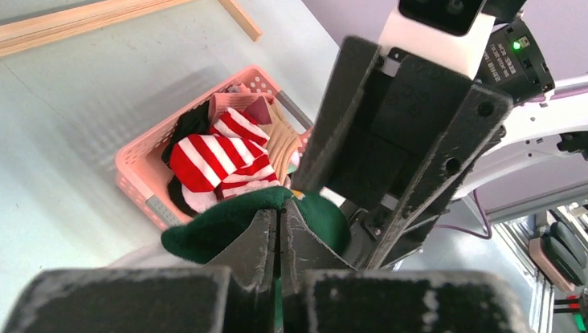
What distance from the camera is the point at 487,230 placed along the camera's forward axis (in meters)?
0.921

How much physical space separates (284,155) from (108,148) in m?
0.255

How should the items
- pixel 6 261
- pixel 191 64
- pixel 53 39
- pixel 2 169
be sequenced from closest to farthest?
pixel 6 261 → pixel 2 169 → pixel 53 39 → pixel 191 64

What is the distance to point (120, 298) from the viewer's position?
32mm

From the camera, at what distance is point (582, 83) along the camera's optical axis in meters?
0.359

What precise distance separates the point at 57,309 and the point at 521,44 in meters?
0.299

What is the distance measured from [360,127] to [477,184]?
0.431 meters

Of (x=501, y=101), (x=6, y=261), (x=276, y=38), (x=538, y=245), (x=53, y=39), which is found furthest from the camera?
(x=538, y=245)

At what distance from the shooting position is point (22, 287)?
14.02 inches

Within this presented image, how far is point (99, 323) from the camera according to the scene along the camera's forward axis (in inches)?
1.20

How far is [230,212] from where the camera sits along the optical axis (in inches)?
5.18

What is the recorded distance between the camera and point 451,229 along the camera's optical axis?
838 mm

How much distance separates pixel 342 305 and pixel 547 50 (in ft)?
2.858

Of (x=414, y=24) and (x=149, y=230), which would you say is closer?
(x=414, y=24)

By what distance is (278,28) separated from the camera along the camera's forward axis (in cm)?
78.8

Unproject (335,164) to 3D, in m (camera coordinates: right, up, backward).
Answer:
(0.026, 0.002, -0.220)

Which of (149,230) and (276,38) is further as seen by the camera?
(276,38)

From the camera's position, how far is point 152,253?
1.453 ft

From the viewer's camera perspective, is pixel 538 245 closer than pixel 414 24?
No

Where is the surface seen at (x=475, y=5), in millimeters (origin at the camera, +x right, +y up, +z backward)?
(88, 78, -169)

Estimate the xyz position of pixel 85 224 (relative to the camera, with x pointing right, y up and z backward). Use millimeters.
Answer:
(-257, -71, -413)

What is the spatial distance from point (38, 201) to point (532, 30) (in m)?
0.891

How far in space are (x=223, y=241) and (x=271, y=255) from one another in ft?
0.163
